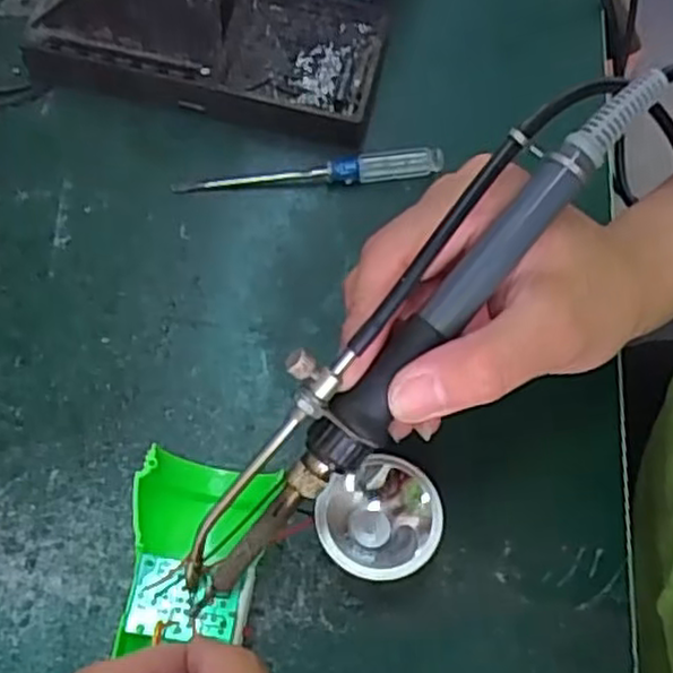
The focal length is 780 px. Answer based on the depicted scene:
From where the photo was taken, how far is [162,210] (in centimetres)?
36.1

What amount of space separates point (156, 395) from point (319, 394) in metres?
0.11

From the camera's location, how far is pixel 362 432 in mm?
237

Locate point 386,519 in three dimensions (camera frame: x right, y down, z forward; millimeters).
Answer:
(19, 71, 297)

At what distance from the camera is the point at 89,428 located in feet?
1.03

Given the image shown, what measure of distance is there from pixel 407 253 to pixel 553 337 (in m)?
0.05

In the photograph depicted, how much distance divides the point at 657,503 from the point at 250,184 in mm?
225

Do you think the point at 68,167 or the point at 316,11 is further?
the point at 316,11

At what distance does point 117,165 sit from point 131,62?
5.0 cm

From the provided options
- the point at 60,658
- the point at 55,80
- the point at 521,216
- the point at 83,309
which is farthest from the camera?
the point at 55,80

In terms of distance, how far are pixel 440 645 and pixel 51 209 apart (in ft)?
0.83

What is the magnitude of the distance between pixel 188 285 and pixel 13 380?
83 millimetres

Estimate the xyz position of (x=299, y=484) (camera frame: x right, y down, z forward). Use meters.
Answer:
(-0.012, 0.047, 0.245)

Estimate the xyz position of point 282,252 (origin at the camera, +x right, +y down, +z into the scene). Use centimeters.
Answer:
(-2.4, -3.6, 35.3)

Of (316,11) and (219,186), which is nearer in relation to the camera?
(219,186)

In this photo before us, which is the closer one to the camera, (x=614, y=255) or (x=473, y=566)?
(x=614, y=255)

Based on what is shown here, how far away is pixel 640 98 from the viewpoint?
235 mm

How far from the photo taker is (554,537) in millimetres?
303

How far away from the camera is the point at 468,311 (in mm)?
239

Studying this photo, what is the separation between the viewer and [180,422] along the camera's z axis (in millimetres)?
316

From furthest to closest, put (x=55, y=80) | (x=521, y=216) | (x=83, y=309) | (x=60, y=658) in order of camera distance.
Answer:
(x=55, y=80) → (x=83, y=309) → (x=60, y=658) → (x=521, y=216)

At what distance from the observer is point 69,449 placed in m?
0.31

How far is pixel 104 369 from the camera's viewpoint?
0.32 metres
